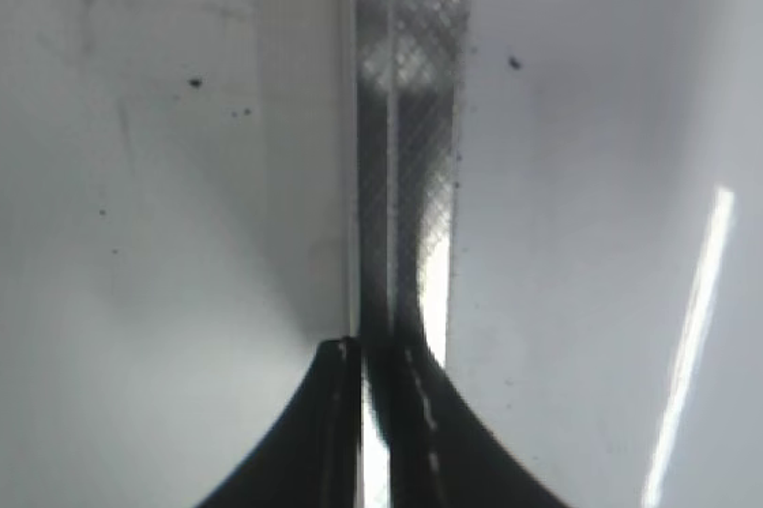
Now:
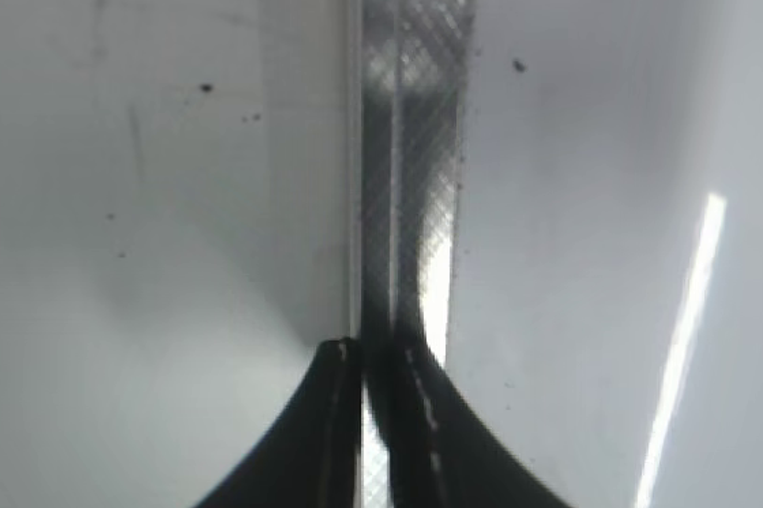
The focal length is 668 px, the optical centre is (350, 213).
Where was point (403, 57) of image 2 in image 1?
[398, 56]
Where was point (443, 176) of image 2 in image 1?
[440, 175]
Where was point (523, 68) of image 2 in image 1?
[520, 66]
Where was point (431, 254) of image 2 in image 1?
[429, 253]
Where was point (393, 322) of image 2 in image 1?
[392, 321]
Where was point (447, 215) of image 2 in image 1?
[445, 214]
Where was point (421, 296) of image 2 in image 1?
[420, 295]
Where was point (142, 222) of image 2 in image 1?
[140, 222]
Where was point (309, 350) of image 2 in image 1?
[310, 347]
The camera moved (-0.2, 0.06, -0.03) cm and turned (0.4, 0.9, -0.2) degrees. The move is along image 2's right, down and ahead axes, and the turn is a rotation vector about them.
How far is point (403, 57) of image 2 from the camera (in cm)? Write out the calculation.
In image 1: (398, 56)
Lens distortion: small
Corrected for the turn = (398, 56) rotated by (-0.4, -0.9, 0.2) degrees = (388, 61)
Disparity in x = 388 − 403 = -15 px
Pixels from centre = 388 − 350 = 38 px
Depth = (focal length × move right − pixels from centre × move ahead) ÷ disparity = (668 × (-0.2) − 38 × (-0.03)) ÷ (-15) = (-133.6 − (-1.14)) ÷ (-15) = -132.46 ÷ (-15) = 8.8 cm
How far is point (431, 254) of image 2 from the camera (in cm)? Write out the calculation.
In image 1: (429, 253)
Lens distortion: small
Corrected for the turn = (429, 253) rotated by (-0.4, -0.9, 0.2) degrees = (418, 258)
Disparity in x = 418 − 431 = -13 px
Pixels from centre = 418 − 350 = 68 px
Depth = (focal length × move right − pixels from centre × move ahead) ÷ disparity = (668 × (-0.2) − 68 × (-0.03)) ÷ (-13) = (-133.6 − (-2.04)) ÷ (-13) = -131.56 ÷ (-13) = 10.1 cm
